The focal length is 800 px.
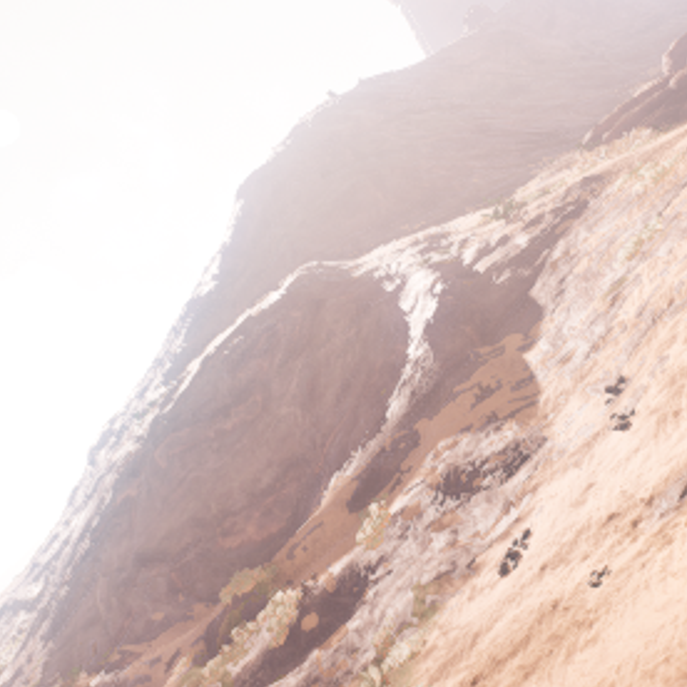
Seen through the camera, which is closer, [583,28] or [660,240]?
[660,240]

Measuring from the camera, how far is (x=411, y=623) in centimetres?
1381

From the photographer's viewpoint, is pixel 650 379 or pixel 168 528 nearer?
pixel 650 379

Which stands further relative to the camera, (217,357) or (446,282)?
(217,357)

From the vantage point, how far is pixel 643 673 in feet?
23.4

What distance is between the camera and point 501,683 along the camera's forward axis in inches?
374

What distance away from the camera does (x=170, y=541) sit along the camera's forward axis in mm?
25680

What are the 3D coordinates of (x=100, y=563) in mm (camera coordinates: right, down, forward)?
(-7837, 7095, 27186)

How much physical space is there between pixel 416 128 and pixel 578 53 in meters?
23.1

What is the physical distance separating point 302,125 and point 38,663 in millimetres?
33782

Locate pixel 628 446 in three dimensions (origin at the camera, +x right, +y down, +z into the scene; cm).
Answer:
(428, 151, 1173)

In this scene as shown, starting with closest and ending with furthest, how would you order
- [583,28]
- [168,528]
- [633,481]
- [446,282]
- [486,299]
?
[633,481]
[486,299]
[446,282]
[168,528]
[583,28]

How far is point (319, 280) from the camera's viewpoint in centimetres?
2855

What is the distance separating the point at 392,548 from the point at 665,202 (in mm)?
9328

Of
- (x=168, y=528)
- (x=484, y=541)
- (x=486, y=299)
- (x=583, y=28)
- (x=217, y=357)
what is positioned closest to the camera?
(x=484, y=541)

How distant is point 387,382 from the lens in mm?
22379

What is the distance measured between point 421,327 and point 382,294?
12.2ft

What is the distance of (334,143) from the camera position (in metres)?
44.4

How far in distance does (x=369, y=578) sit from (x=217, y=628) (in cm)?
528

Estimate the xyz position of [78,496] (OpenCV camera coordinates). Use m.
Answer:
(-15.30, 8.74, 48.37)

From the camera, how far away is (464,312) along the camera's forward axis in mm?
21252

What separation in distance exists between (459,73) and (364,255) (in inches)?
1200

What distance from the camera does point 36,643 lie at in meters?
28.4
